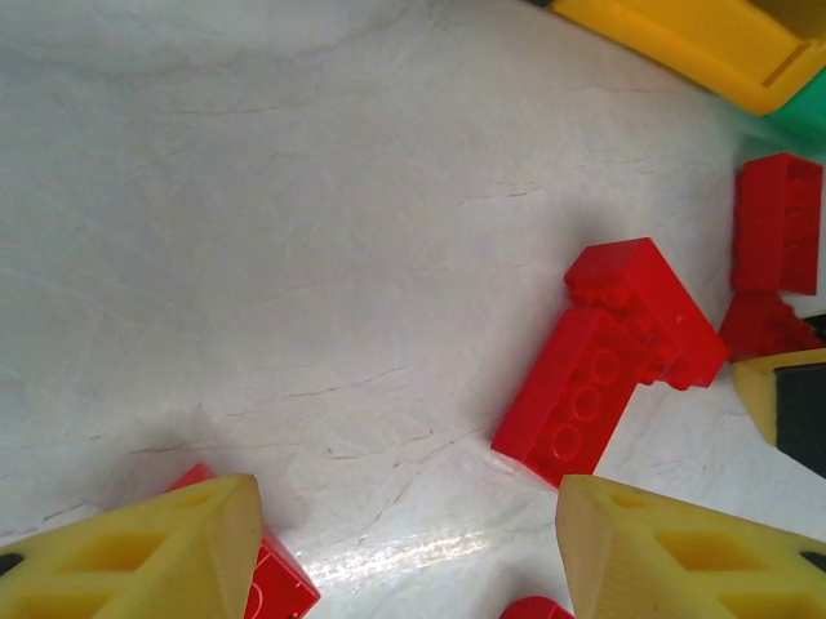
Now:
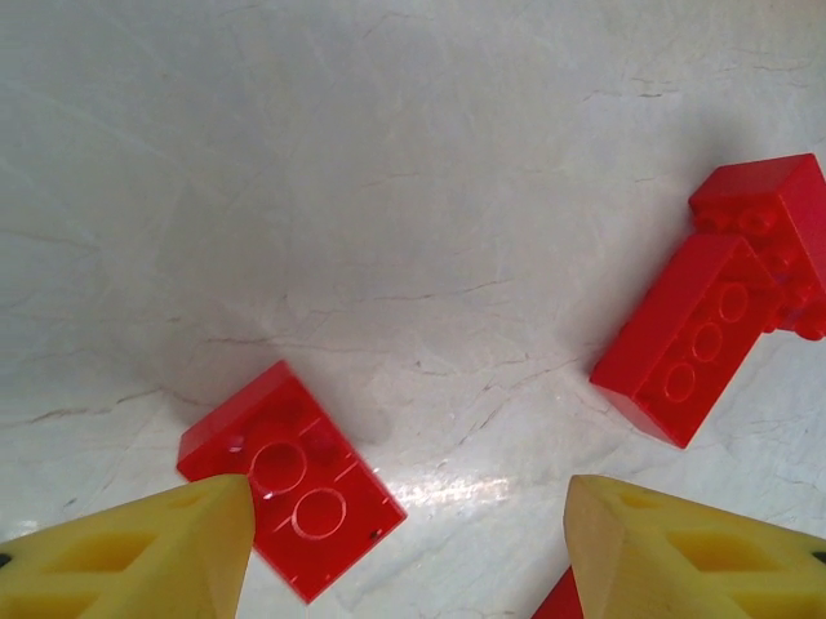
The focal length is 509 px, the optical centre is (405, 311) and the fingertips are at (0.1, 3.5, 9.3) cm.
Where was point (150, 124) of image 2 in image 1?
[67, 270]
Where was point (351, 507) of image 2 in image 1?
[267, 595]
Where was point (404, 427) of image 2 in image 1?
[322, 510]
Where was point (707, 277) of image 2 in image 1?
[579, 347]
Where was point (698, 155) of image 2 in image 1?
[568, 238]
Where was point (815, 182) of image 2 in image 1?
[654, 261]
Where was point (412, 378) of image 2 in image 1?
[325, 464]
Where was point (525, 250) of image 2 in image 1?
[420, 338]
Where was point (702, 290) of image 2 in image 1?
[576, 359]
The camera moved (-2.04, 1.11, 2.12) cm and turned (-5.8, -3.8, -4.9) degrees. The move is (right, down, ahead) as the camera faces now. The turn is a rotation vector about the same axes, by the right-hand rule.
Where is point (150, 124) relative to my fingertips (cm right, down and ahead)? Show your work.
In image 1: (67, 270)
Lens distortion: small
Without the rotation = (67, 270) rotated by (5.8, 3.8, 4.9) degrees = (116, 194)
Parallax in y = 194 − 124 = 70 px
Pixels from centre = 194 − 311 = -117 px
Depth = (focal length × move down − pixels from centre × move ahead) ÷ parallax = (509 × 1.11 − (-117) × 2.12) ÷ 70 = (564.99 − (-248.04)) ÷ 70 = 813.03 ÷ 70 = 11.6 cm
Right of the camera = (x − centre x) × depth ÷ focal length = (150 − 405) × 11.6 ÷ 509 = -5.8 cm
Down from the camera = (y − centre y) × depth ÷ focal length = (124 − 311) × 11.6 ÷ 509 = -4.3 cm
From the fingertips = (right, down, depth) − fingertips = (-5.8, -4.3, 11.6) − (0.1, 3.5, 9.3) = (-5.9, -7.8, 2.3) cm
Between the fingers? no
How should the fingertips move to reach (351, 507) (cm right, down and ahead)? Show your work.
In image 1: (267, 595)
Lens distortion: small
Without the rotation = (267, 595) rotated by (5.8, 3.8, 4.9) degrees = (288, 517)
Parallax in x = 288 − 351 = -63 px
Pixels from centre = 288 − 405 = -117 px
Depth = (focal length × move right − pixels from centre × move ahead) ÷ parallax = (509 × (-2.04) − (-117) × 2.12) ÷ (-63) = (-1038.36 − (-248.04)) ÷ (-63) = -790.32 ÷ (-63) = 12.5 cm
Right of the camera = (x − centre x) × depth ÷ focal length = (351 − 405) × 12.5 ÷ 509 = -1.3 cm
Down from the camera = (y − centre y) × depth ÷ focal length = (507 − 311) × 12.5 ÷ 509 = 4.8 cm
From the fingertips = (right, down, depth) − fingertips = (-1.3, 4.8, 12.5) − (0.1, 3.5, 9.3) = (-1.4, 1.3, 3.2) cm
Between the fingers? no
